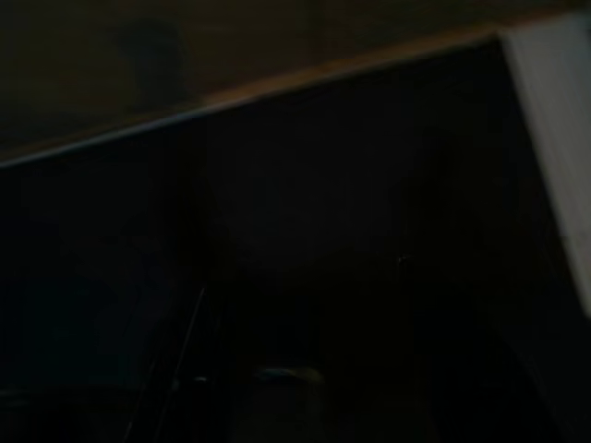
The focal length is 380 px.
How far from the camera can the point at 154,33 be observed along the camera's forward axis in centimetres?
42.0

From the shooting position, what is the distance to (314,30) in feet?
1.61

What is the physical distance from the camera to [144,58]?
0.46 m

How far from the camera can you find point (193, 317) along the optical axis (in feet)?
0.28

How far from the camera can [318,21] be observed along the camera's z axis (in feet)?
1.55

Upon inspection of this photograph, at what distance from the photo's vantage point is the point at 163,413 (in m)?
0.07

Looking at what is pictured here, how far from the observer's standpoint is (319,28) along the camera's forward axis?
19.17 inches

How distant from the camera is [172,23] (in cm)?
41.0
